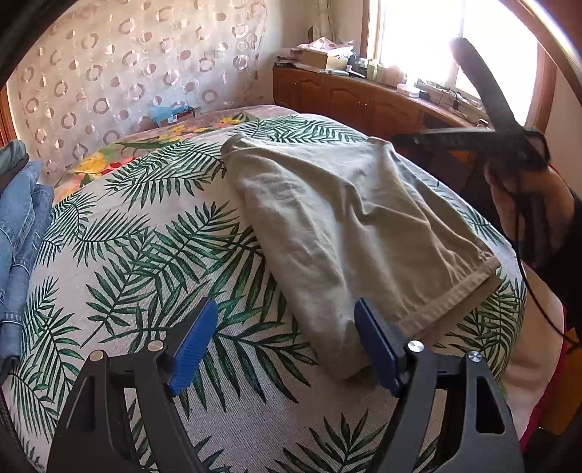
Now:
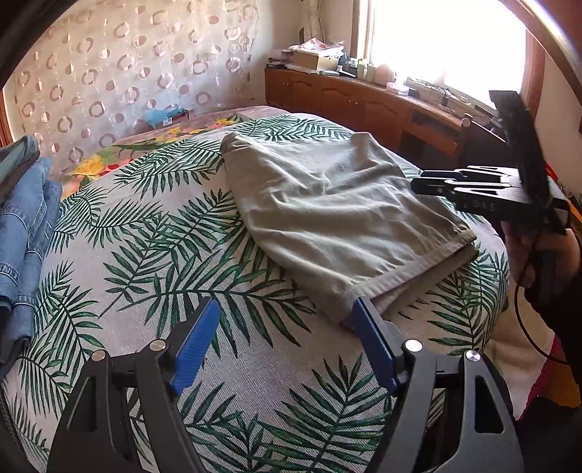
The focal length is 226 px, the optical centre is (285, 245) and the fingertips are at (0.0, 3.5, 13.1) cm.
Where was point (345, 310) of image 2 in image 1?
[353, 361]
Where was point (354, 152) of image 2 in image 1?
[372, 158]
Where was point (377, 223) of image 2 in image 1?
[399, 247]
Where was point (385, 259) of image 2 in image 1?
[406, 297]
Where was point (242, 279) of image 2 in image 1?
[233, 319]
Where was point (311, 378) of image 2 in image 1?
[307, 437]
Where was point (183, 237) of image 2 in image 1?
[169, 261]
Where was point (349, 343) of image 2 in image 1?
[353, 398]
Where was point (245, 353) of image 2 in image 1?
[234, 407]
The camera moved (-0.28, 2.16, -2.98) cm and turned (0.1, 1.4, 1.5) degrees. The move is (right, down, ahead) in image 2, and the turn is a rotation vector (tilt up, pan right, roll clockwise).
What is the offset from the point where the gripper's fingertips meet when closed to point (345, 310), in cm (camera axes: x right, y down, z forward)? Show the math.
Same point in image 1: (353, 361)
Lens distortion: too large to triangulate
Depth by eye ~ 12.7 cm
Right of the camera ~ 3.6 cm
Down from the camera ~ 3.9 cm
From the fingertips = (right, down, depth) - fingertips = (3.6, 3.9, 12.7) - (0.0, 3.5, 13.1) = (3.6, 0.4, -0.4) cm
Would the fingertips close on that exact spot? maybe
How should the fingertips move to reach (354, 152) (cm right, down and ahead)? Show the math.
Same point in image 1: (372, 158)
Lens distortion: too large to triangulate
Depth by eye ~ 27.7 cm
Right of the camera ~ 9.3 cm
Down from the camera ~ -12.6 cm
From the fingertips = (right, down, depth) - fingertips = (9.3, -12.6, 27.7) - (0.0, 3.5, 13.1) = (9.3, -16.1, 14.6) cm
Would the fingertips close on that exact spot? no
